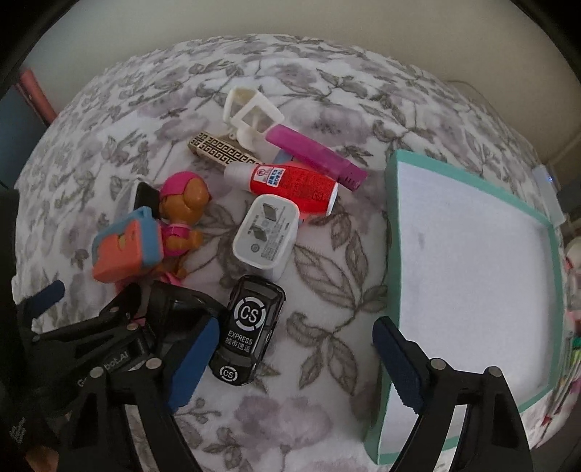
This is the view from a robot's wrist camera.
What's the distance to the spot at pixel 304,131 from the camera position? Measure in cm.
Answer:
It's roughly 19.0 cm from the lens.
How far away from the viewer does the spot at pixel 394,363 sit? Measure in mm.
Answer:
It's 83 mm away.
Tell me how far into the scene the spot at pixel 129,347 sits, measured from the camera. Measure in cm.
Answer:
The depth is 8.6 cm.
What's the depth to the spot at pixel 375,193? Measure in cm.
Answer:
17.3 cm.
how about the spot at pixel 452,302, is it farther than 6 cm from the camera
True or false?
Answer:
true
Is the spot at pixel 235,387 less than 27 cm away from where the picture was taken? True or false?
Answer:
true
